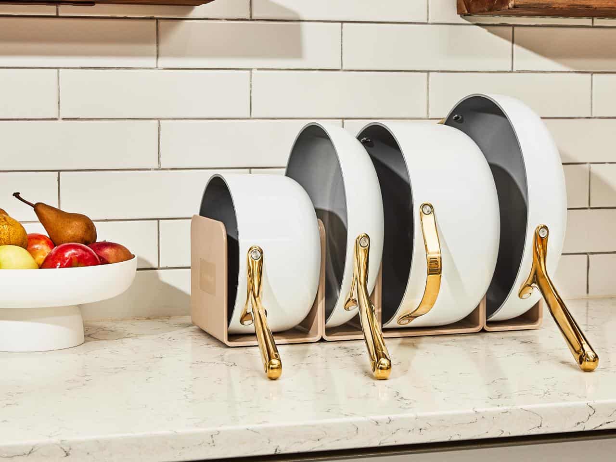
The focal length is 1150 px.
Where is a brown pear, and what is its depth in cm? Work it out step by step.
Location: (63, 224)
Edge pixels: (13, 195), (96, 240)
Span in pixels = √((96 - 13)² + (240 - 195)²) = 94 px
True span ≈ 12.8 cm
Depth = focal length × true span / span in pixels = 1150 × 12.8 / 94 = 156.6 cm
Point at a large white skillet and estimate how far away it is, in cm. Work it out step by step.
Location: (522, 209)
Edge pixels: (496, 96), (581, 367)
Span in pixels = √((581 - 496)² + (367 - 96)²) = 284 px
True span ≈ 39.1 cm
Depth = focal length × true span / span in pixels = 1150 × 39.1 / 284 = 158.3 cm
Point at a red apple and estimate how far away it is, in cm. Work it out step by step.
Location: (70, 257)
Edge pixels: (45, 259), (96, 254)
Span in pixels = √((96 - 45)² + (259 - 254)²) = 51 px
True span ≈ 6.7 cm
Depth = focal length × true span / span in pixels = 1150 × 6.7 / 51 = 151.1 cm
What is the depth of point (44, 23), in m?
1.690
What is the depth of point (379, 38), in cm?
180.3
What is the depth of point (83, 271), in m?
1.484
